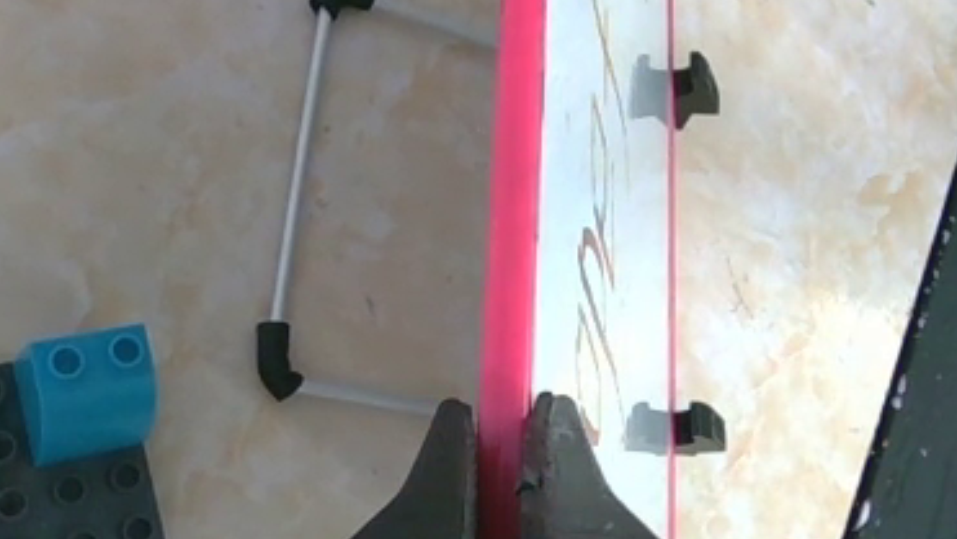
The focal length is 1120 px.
> The blue brick at (83, 372) — how wide is it in reality? I need it in centimetres. Just the number.
3.4
> camera to the blue brick at (83, 372) distance pls
I need it in centimetres. Just the number.
29.8
